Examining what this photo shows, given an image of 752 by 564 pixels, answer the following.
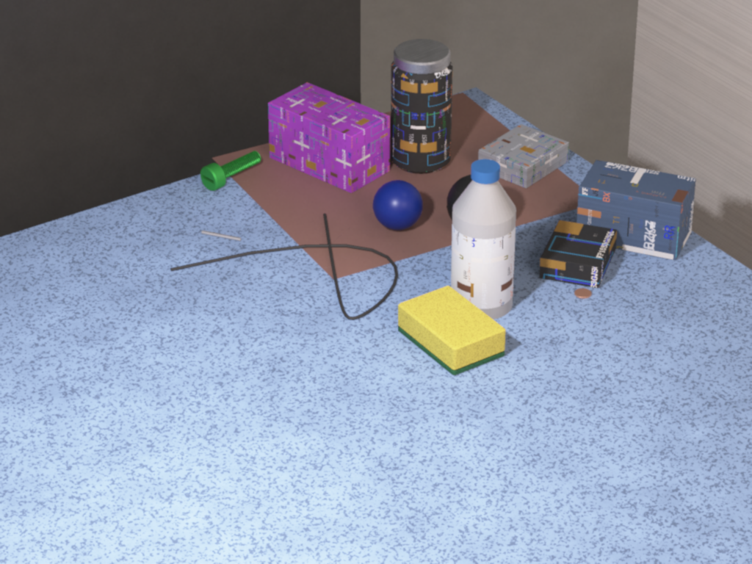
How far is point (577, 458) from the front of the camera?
2.246 metres

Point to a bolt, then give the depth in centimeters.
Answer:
(219,173), 266.9 centimeters

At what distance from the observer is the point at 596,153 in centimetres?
432.7

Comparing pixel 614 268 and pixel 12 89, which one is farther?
pixel 12 89

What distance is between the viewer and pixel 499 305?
2448 mm

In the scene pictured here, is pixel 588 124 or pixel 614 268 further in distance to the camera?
pixel 588 124

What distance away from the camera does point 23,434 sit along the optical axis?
2.279m

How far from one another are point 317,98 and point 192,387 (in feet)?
1.659

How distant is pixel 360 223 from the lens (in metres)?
2.621

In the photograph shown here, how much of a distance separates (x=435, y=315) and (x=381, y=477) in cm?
24.2

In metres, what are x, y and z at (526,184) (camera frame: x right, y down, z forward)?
(0.176, -0.114, 2.685)

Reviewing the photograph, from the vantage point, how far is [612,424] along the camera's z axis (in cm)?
229.3

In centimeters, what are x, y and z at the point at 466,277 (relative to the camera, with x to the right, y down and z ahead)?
(9.6, -0.5, 242.9)

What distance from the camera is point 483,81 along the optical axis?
4.574 m

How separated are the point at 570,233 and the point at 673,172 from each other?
1.805 ft

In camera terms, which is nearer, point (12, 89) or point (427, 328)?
point (427, 328)

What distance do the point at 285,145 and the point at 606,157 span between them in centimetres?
168.5

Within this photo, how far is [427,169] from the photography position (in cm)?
270.8

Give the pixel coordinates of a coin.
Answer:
(582,293)
